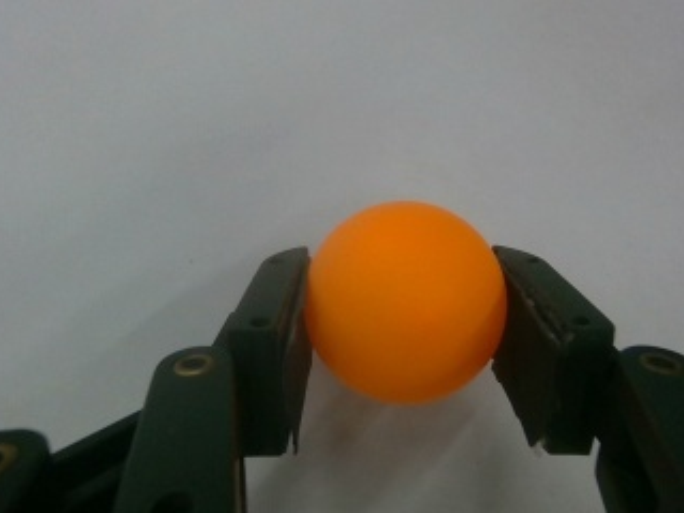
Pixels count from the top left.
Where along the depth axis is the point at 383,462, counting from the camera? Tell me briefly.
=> Looks like 11.0 centimeters.
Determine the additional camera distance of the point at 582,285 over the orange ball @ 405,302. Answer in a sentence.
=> My estimate is 7.0 centimeters.
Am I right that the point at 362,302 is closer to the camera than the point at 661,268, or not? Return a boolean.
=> true
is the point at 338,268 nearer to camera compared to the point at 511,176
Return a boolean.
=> true
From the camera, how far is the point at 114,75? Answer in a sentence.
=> I'd estimate 16.6 centimeters.
